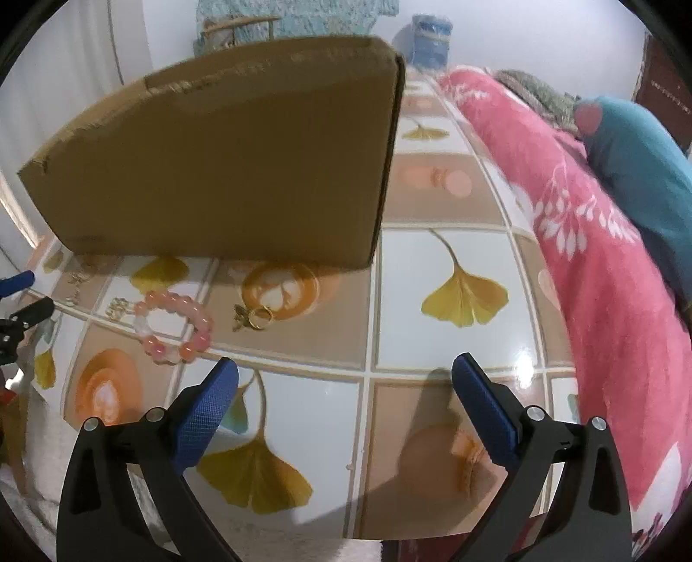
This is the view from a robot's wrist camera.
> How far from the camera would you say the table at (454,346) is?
12.1 cm.
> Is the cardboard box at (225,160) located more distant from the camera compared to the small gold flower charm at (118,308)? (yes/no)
No.
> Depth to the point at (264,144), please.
8.8 cm.
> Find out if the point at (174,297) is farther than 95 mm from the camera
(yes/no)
Yes.
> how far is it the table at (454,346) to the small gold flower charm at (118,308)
20.6 cm.
